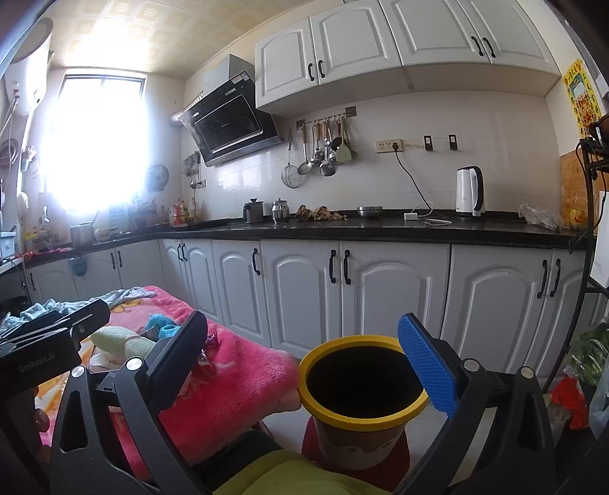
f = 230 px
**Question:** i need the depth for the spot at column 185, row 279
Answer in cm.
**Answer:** 157.7 cm

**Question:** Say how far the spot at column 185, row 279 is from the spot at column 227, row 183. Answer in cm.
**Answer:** 91.3 cm

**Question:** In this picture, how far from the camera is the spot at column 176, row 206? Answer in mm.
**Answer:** 2046 mm

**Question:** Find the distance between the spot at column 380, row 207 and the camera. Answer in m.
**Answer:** 1.164 m

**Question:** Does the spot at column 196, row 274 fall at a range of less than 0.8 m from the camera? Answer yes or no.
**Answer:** no

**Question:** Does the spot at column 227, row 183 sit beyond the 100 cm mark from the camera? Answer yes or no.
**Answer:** yes

